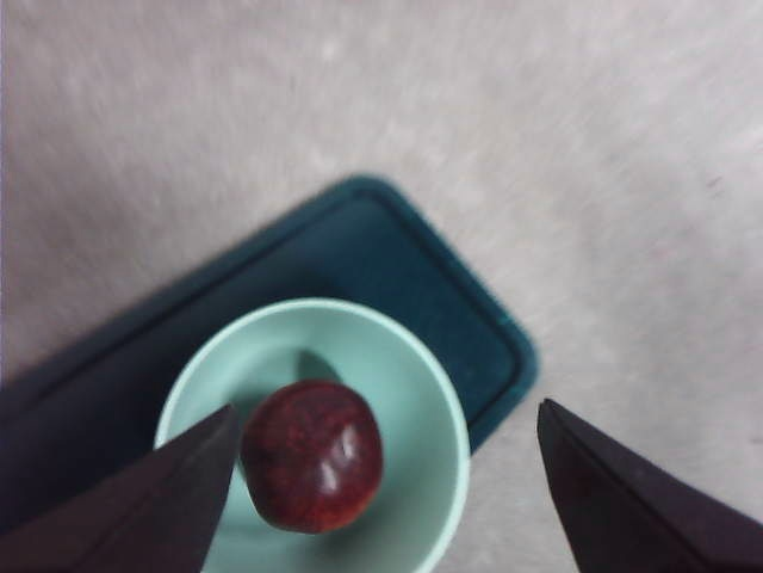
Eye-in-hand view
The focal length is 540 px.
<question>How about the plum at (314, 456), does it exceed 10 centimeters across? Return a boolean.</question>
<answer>False</answer>
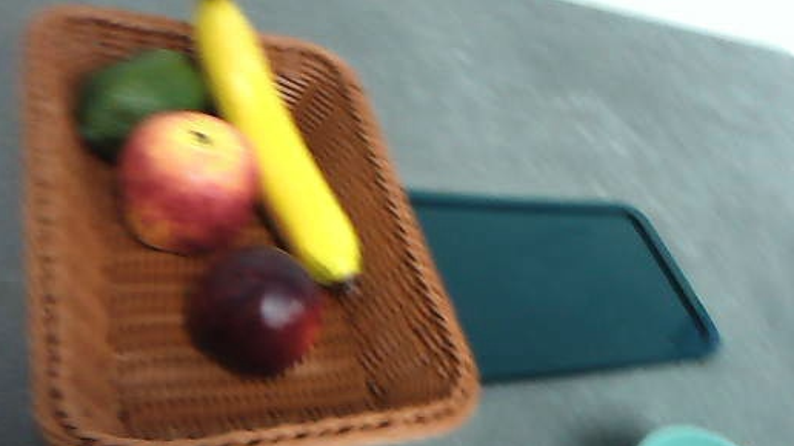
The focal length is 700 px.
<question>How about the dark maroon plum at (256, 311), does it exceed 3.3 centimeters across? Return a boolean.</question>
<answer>True</answer>
